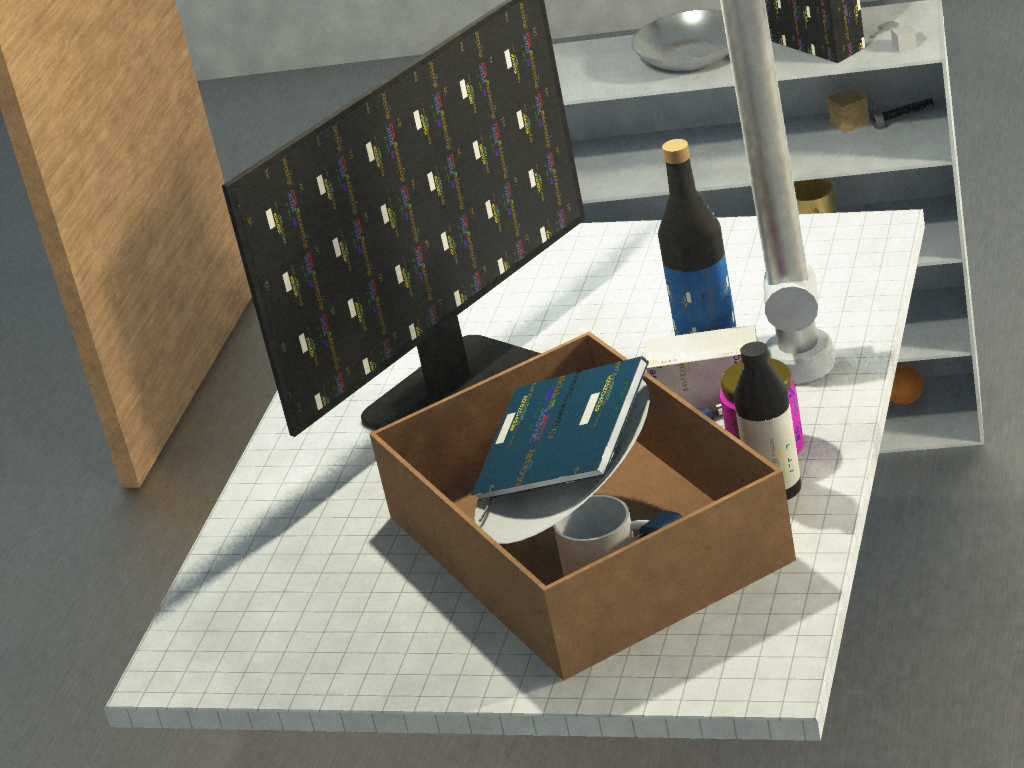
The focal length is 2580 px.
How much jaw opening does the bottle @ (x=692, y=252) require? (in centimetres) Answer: about 7cm
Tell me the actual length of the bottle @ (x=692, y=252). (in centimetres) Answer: about 24cm
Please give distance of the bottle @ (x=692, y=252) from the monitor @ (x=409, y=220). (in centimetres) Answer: about 34cm
